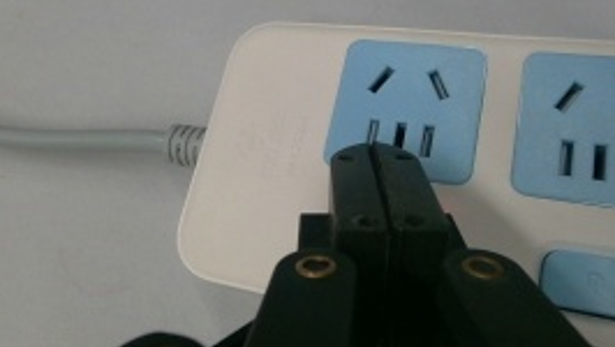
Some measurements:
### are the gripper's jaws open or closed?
the jaws are closed, with the two fingers pressed together.

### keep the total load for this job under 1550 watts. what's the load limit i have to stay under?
1550 watts

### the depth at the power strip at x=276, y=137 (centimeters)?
12.3

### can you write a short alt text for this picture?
a black robot gripper hovers over a white power strip with blue outlets on a pale surface.

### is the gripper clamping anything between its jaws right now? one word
no

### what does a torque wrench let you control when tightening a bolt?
how much torque you apply

